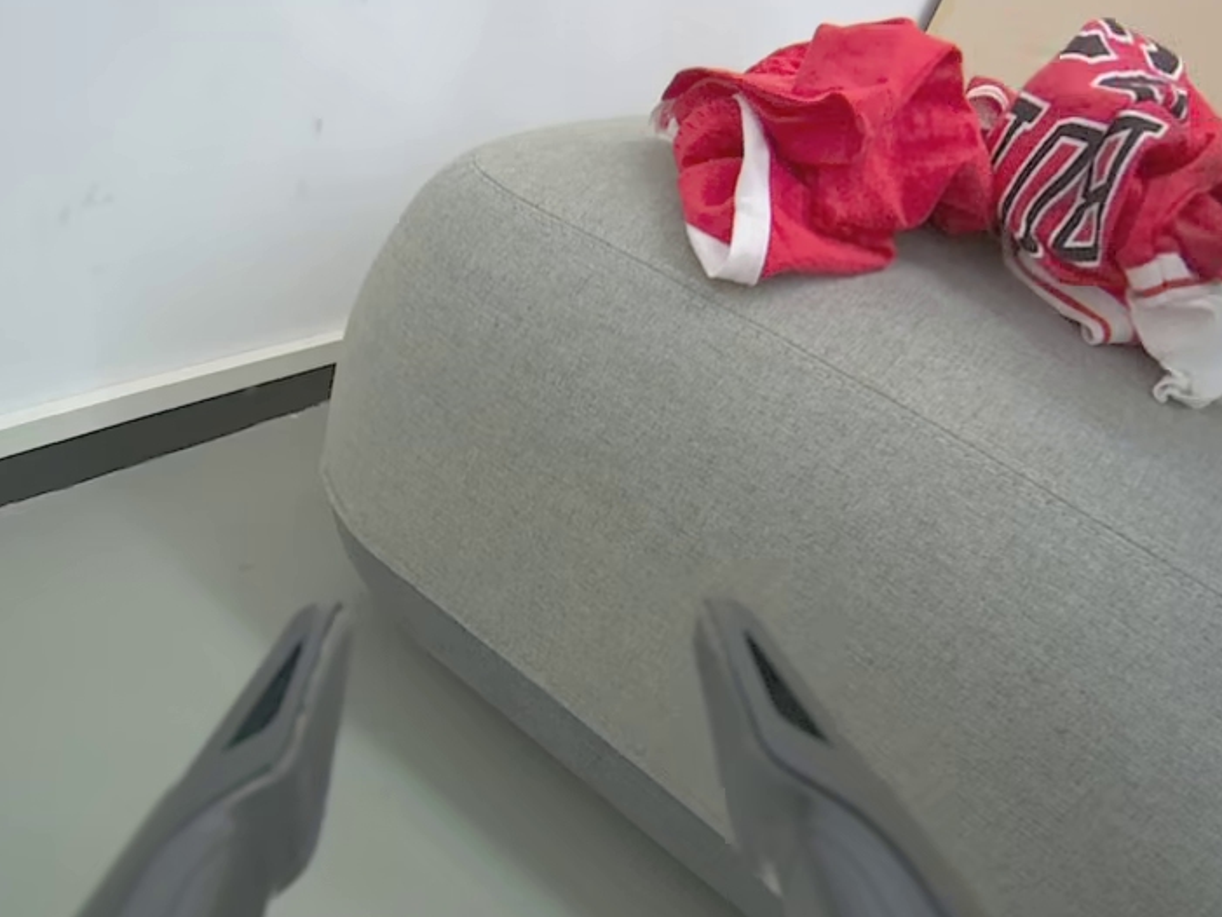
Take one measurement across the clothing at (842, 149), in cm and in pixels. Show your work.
Actual size ≈ 12.3 cm
Edge pixels: (681, 197), (973, 111)
Size in pixels = √((973 − 681)² + (197 − 111)²) = 304 px
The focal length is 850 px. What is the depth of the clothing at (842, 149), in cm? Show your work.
Distance = focal length × actual size ÷ size in pixels = 850 × 12.3 ÷ 304 = 34.4 cm
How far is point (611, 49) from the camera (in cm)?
82.1
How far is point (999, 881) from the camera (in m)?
0.338
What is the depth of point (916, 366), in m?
0.341
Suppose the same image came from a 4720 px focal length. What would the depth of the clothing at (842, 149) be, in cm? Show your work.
Distance = focal length × actual size ÷ size in pixels = 4720 × 12.3 ÷ 304 = 191.0 cm
